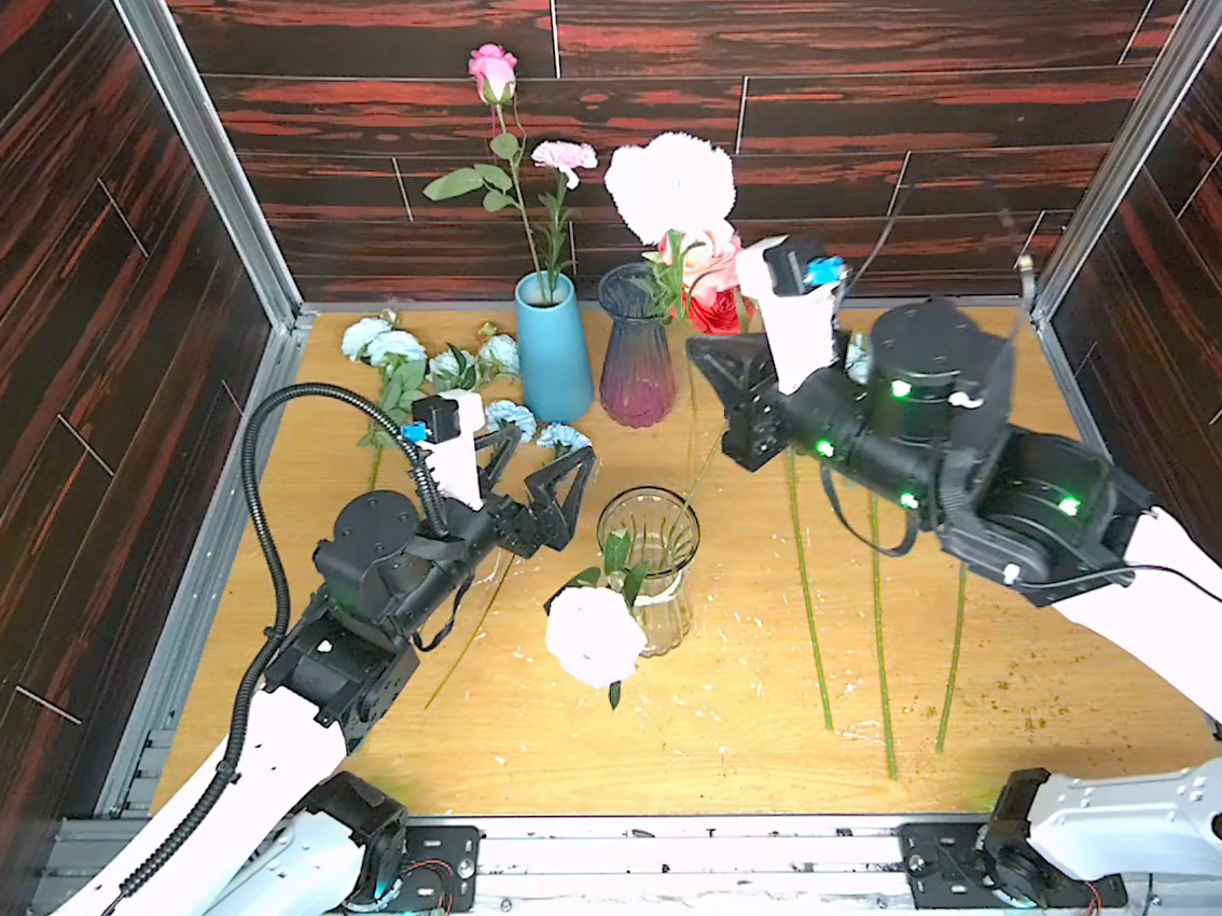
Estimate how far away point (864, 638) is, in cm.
90.2
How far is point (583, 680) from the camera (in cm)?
48.4
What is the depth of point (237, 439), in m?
1.129
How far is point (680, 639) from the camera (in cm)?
87.8
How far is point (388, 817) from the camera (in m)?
0.662
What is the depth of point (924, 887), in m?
0.737
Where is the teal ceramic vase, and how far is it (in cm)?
(555, 372), 100.4 cm
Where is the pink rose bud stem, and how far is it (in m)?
(494, 67), 0.861 m
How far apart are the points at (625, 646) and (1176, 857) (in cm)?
39.9
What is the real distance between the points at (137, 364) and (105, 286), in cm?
9.1
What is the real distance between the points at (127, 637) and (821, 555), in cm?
80.2
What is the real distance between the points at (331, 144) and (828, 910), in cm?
101.9
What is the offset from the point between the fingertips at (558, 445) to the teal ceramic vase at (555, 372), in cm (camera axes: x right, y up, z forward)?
-2.9, 6.9, 29.4
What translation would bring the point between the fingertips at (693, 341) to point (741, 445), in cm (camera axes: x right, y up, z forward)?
2.5, -7.1, -7.3
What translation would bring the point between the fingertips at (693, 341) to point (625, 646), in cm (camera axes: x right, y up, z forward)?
-5.0, -19.2, -9.4
